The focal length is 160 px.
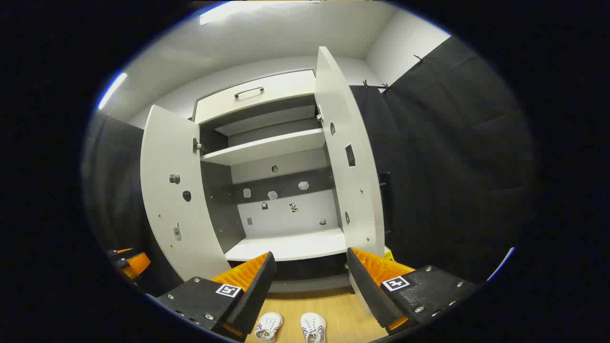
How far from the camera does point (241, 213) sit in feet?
2.096

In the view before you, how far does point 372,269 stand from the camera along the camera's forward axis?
0.086 m

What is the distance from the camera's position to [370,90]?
0.821 m

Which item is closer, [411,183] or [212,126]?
[212,126]

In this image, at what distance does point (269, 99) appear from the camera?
1.451ft

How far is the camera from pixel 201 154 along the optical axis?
44.4cm

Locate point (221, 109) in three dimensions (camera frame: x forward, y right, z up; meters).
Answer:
(0.443, -0.308, 0.273)

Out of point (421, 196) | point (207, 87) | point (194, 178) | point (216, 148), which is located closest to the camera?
point (194, 178)

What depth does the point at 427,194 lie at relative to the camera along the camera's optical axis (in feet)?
2.627

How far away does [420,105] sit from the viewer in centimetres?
69.6

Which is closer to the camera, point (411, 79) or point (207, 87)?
point (411, 79)

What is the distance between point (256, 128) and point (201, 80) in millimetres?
1803

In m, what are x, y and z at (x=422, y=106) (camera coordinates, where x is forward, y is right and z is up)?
(0.687, 0.781, 0.518)

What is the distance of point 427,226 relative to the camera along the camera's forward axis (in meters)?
0.794

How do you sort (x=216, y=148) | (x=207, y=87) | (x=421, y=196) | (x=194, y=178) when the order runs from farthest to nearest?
(x=207, y=87) → (x=421, y=196) → (x=216, y=148) → (x=194, y=178)

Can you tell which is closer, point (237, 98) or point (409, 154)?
point (237, 98)

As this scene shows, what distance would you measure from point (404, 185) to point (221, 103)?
1.106 m

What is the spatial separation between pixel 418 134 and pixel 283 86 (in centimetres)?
91.0

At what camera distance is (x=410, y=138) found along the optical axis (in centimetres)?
82.0

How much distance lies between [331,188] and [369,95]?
775mm

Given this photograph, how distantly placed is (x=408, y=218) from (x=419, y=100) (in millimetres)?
938

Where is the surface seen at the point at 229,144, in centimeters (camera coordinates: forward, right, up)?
(66.4, -37.6, 17.3)

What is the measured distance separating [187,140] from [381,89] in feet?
3.971
